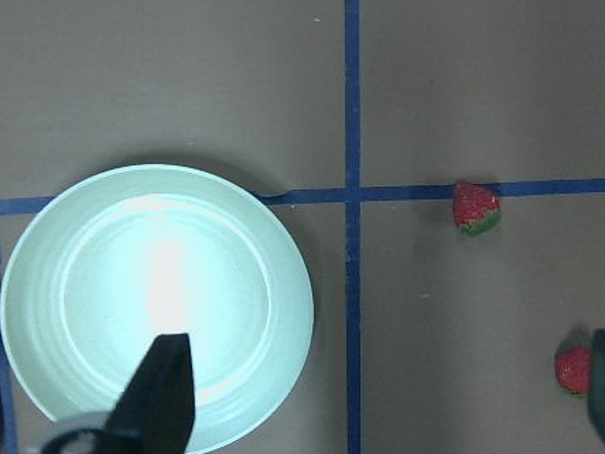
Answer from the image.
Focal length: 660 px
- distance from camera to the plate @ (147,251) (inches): 17
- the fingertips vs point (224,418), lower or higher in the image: higher
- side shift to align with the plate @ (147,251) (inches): 6 left
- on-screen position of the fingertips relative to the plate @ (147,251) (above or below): below
